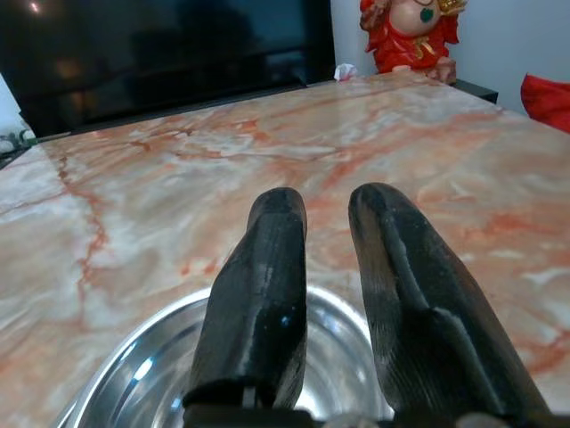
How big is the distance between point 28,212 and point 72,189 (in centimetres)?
6.8

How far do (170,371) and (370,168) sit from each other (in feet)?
1.06

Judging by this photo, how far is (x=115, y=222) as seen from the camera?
1.426 feet

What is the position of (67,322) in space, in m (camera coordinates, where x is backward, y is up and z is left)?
(-0.300, -0.092, 0.181)

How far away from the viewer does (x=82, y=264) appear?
0.37m

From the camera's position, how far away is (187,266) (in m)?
0.34

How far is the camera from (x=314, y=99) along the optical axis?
2.502 ft

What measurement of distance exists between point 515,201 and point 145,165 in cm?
51.1

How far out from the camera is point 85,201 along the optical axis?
507 mm

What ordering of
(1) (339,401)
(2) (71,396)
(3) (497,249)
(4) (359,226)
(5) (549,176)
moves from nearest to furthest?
(4) (359,226) < (1) (339,401) < (2) (71,396) < (3) (497,249) < (5) (549,176)

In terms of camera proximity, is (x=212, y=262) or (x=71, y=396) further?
(x=212, y=262)

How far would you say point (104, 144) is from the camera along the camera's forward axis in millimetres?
743

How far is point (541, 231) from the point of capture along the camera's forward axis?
0.30 m

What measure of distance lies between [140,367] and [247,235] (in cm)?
17.5

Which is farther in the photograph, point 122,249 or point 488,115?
point 488,115

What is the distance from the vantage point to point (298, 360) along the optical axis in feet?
0.22

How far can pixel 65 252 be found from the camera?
39.7 cm

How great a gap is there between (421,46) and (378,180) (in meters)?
1.00

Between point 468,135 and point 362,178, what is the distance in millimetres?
177

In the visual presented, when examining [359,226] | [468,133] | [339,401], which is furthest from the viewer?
[468,133]

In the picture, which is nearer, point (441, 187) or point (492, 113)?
point (441, 187)

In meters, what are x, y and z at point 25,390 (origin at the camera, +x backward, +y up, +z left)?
(-0.249, -0.123, 0.179)

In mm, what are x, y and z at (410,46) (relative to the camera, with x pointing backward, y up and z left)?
(-1191, 543, -413)
